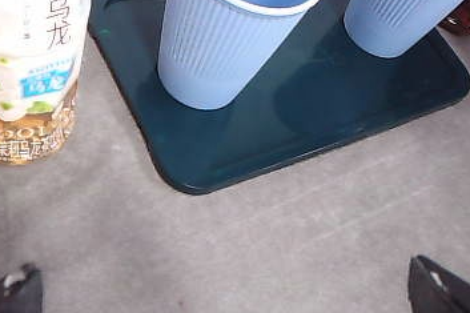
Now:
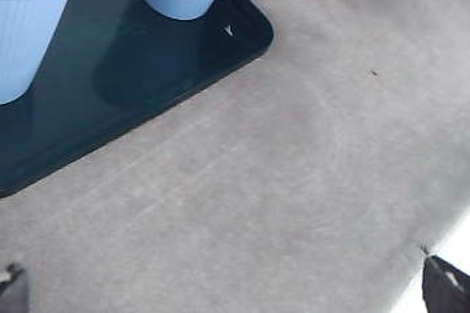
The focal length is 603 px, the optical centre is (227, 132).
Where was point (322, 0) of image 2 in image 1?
out of view
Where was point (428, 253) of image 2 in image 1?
out of view
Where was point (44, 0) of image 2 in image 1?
[277, 23]
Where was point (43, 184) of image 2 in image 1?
[234, 190]
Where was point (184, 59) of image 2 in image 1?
[377, 95]
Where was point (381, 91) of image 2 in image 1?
out of view
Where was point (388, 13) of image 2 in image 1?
out of view
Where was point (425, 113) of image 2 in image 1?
out of view
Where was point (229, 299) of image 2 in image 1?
out of view
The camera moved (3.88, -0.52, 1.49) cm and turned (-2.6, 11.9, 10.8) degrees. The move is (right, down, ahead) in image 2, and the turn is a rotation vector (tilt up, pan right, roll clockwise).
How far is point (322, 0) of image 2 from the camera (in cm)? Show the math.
Match in image 1: out of view, so can't triangulate
Estimated depth: about 53.9 cm
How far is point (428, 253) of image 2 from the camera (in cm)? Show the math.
Match in image 1: out of view, so can't triangulate
Estimated depth: about 42.3 cm
